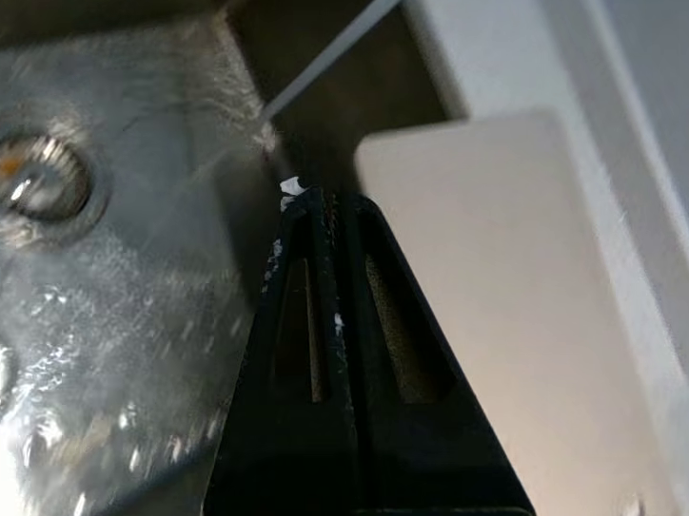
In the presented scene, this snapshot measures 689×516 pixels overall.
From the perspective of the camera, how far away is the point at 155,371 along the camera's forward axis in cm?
50.8

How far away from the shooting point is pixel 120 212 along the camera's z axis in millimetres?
519

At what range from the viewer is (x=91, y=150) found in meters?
0.518

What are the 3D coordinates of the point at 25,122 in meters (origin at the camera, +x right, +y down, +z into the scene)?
(-0.267, -0.113, 0.485)

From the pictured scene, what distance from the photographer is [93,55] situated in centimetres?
53.2

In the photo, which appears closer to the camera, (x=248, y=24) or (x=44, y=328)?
(x=44, y=328)

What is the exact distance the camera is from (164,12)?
0.548 m

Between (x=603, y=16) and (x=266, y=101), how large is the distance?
0.312m

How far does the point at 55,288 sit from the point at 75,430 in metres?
0.112

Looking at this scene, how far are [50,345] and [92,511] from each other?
0.427ft

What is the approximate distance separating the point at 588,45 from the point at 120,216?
448 mm

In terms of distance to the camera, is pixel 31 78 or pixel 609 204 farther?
pixel 609 204

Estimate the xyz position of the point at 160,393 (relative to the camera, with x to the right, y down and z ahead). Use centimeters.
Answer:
(-15.6, 11.4, 50.7)

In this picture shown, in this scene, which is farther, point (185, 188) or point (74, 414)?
point (185, 188)

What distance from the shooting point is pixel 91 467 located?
0.460 meters

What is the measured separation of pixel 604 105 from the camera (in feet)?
1.947

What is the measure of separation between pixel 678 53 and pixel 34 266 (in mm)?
561

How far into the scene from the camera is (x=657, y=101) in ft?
1.868

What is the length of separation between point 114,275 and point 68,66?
0.632 feet

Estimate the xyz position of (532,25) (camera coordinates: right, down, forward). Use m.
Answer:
(0.172, -0.218, 0.592)

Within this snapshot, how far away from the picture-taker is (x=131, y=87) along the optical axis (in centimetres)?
55.1
